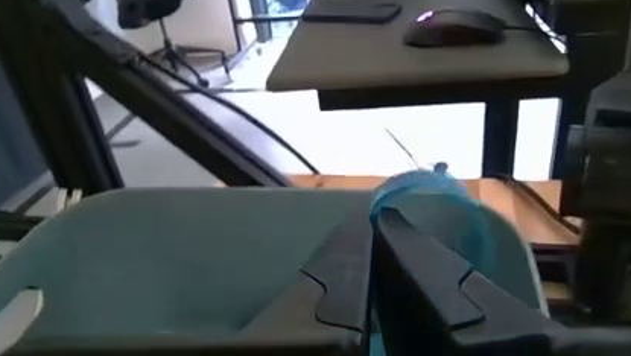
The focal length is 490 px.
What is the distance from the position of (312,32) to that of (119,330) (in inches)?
21.19

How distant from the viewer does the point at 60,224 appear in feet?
0.982

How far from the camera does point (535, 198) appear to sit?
1.455ft

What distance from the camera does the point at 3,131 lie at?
1.930m

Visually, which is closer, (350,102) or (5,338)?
(5,338)

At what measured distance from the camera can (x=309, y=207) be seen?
0.293 meters

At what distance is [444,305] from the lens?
6.5 centimetres

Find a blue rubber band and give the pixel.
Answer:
(446, 201)

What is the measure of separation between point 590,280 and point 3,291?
344mm

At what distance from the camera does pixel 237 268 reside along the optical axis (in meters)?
0.327

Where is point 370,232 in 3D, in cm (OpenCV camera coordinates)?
(1.0, 1.0, 9.1)

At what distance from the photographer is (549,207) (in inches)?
16.83

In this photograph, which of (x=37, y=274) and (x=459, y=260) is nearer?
(x=459, y=260)

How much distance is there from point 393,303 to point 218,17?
328.7cm

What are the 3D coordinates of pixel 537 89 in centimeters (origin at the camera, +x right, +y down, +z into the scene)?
(26.3, -10.6, 57.0)

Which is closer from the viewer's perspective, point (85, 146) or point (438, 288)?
point (438, 288)

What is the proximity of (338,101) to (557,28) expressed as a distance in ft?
0.874

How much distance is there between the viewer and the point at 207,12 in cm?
312.3
